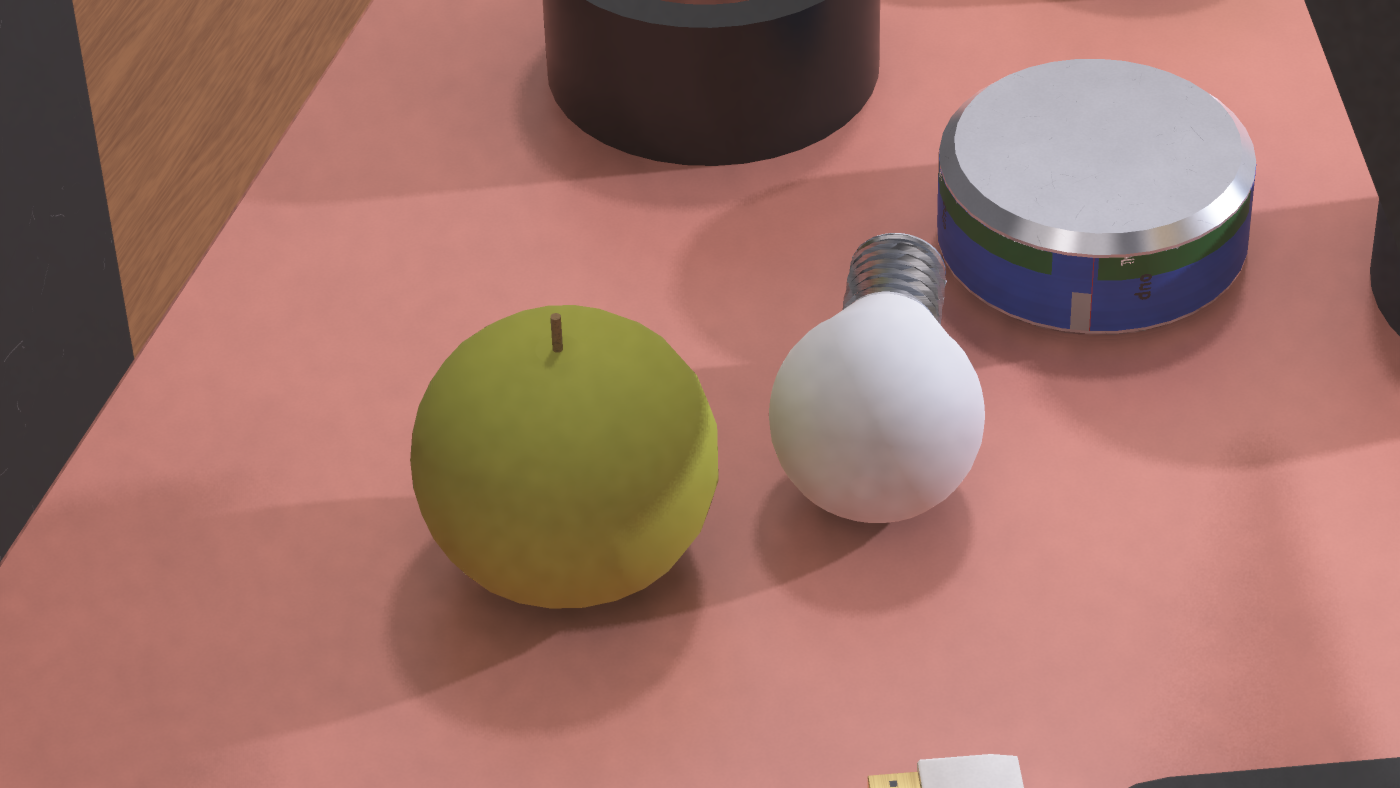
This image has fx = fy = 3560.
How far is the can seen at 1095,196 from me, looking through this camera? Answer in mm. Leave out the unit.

940

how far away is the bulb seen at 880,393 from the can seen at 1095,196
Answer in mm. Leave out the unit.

111

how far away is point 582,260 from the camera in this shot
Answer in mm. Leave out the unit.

981

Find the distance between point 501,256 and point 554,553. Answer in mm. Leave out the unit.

164

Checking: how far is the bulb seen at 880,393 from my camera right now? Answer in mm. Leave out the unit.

863

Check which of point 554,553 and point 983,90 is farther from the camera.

point 983,90

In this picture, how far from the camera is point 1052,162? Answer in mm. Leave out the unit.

951

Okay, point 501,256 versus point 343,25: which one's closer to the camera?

point 501,256

